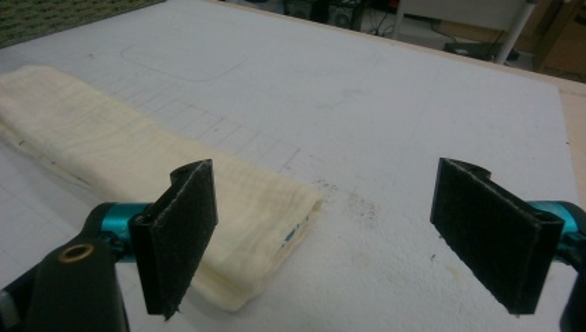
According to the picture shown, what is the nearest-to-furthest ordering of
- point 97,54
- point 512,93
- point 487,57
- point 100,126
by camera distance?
point 100,126 < point 512,93 < point 97,54 < point 487,57

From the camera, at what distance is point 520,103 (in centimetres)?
31.1

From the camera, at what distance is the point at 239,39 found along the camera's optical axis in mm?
405

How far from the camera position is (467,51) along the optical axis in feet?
6.475

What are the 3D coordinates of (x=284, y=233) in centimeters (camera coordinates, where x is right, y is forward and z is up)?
(-0.5, 15.9, -3.6)

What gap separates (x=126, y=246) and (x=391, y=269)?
0.143m

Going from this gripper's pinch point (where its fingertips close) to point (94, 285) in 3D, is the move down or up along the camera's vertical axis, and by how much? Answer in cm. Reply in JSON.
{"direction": "down", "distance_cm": 1.8}

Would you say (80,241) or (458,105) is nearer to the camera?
(80,241)

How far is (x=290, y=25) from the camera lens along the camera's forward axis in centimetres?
45.1

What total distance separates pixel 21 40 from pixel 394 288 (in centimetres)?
49.5

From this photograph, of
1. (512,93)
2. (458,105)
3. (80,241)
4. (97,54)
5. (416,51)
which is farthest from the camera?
(416,51)

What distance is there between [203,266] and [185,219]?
0.259 feet

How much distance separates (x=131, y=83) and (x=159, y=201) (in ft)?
0.930

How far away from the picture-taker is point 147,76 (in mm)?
320

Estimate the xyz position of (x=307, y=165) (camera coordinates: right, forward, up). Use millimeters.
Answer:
(11, 230, 0)

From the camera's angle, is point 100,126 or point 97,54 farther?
point 97,54

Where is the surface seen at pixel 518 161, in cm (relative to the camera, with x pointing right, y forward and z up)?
(18.5, 24.3, 0.3)

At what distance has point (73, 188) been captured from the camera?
0.668 feet

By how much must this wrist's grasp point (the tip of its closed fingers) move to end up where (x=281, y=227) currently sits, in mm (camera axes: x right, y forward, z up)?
(-15, 51, -27)

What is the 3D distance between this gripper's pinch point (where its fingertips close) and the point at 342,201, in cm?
9.7

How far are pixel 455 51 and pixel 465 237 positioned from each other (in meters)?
2.288

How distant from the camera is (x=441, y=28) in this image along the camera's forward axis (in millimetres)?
2361

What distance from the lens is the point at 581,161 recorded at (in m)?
0.247

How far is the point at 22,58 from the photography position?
13.38 inches

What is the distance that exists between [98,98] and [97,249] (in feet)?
0.798

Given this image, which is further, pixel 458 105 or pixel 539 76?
pixel 539 76

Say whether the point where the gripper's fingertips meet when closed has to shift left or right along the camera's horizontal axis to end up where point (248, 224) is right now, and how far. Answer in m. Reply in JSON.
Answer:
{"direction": "left", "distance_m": 0.034}
